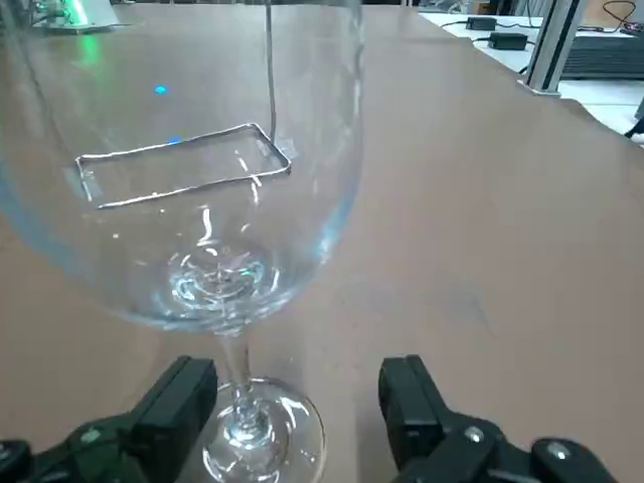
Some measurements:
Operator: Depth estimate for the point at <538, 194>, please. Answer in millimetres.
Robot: approximately 370 millimetres
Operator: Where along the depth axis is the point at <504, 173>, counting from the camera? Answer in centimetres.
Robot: approximately 40.4 centimetres
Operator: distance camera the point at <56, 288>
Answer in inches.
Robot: approximately 9.9 inches
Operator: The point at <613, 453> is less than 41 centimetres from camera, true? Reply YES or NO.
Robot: YES
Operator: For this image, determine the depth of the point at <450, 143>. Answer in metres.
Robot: approximately 0.466 metres
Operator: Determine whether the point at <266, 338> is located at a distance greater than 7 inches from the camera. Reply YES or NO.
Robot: YES
